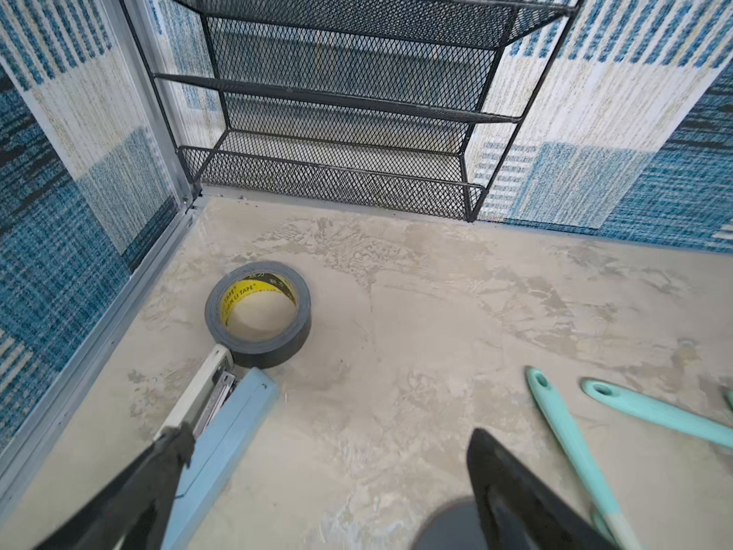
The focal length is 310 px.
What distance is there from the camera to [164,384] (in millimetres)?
268

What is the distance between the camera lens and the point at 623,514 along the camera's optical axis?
0.26 m

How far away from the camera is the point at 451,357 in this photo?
32.2cm

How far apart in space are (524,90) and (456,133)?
0.08 metres

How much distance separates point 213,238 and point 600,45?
1.583 feet

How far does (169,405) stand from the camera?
25.8 cm

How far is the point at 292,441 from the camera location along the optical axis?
255mm

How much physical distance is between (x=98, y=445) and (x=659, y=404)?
480 mm

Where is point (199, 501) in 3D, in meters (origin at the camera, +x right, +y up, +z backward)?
(-0.111, -0.140, -0.195)

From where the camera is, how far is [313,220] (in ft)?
1.42

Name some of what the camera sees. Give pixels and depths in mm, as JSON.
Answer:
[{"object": "stapler", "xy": [225, 418], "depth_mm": 225}, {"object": "tape", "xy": [262, 344], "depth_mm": 271}]

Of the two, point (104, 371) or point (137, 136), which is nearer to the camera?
point (104, 371)

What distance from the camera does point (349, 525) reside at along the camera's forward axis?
22.7 centimetres

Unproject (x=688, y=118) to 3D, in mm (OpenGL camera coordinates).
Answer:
(359, 166, -396)

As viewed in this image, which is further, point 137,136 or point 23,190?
point 137,136

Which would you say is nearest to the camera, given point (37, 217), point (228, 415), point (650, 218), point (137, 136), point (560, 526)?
point (560, 526)

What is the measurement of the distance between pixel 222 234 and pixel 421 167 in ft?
0.90

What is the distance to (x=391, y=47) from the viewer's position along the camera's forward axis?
13.52 inches
